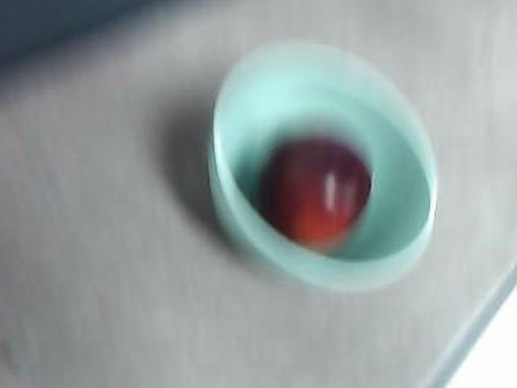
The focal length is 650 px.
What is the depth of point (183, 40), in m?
0.357
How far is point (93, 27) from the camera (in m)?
0.331
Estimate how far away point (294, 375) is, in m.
0.326
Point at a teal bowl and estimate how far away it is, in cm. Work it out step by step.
Location: (288, 90)
Opposite edges: (209, 154), (434, 179)
Span in pixels = sqrt((434 - 209)^2 + (179 - 154)^2) = 226 px
True span: about 12.0 cm
Distance = focal length * true span / span in pixels = 650 * 12.0 / 226 = 34.5 cm
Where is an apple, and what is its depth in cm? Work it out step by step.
Location: (314, 183)
Opposite edges: (285, 235), (341, 142)
Span in pixels = sqrt((341 - 285)^2 + (235 - 142)^2) = 109 px
True span: about 5.3 cm
Distance = focal length * true span / span in pixels = 650 * 5.3 / 109 = 31.6 cm
